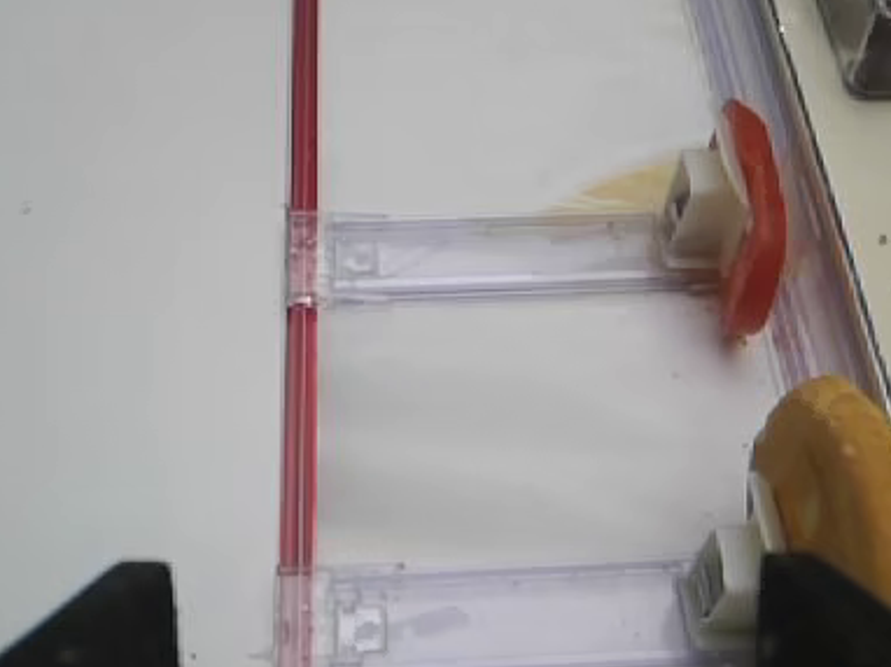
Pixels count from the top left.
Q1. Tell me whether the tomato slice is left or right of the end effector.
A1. right

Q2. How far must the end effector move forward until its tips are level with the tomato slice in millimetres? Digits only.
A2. 236

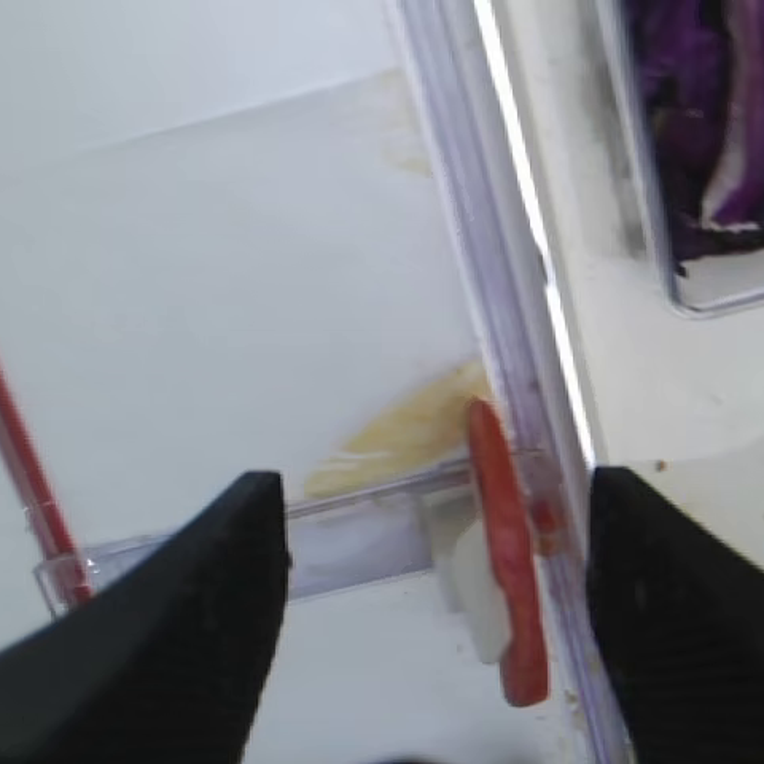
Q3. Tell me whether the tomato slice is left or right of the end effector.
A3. right

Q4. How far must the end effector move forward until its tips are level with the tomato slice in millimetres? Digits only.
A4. 85

